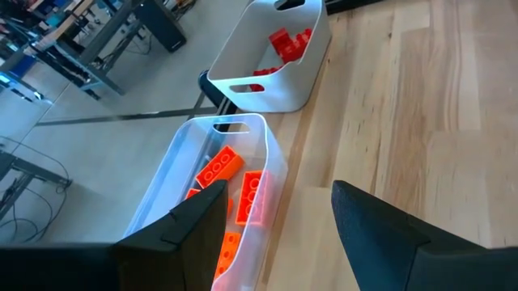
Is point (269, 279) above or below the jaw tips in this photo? below
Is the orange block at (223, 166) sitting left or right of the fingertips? left
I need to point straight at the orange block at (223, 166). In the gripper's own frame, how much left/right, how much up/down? 6.1 centimeters left, then 9.1 centimeters down
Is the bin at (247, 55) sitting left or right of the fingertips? left
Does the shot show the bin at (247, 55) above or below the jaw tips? above
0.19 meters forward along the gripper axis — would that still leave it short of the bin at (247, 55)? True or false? true
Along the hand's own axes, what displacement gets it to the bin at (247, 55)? 3.5 centimeters left, then 5.1 centimeters up, then 38.6 centimeters forward
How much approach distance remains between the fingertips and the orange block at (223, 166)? 23.2 centimeters
